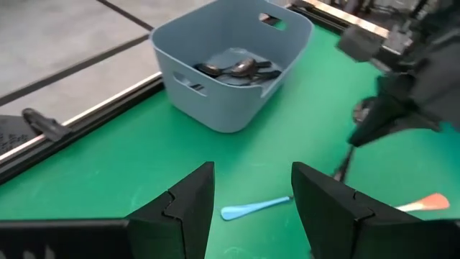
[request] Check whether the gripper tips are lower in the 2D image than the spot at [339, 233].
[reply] No.
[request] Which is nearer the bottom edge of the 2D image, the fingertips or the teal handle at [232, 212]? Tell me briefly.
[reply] The teal handle at [232, 212] is nearer the bottom of the 2D image than the fingertips.
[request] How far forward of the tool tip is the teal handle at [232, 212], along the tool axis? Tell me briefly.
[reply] Looks like 15.0 cm.
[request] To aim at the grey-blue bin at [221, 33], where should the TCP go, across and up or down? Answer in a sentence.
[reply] I'd say 3.5 cm left and 8.2 cm up.
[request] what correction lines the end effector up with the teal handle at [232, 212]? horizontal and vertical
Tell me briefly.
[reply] 1.1 cm left and 14.5 cm down in the gripper frame.
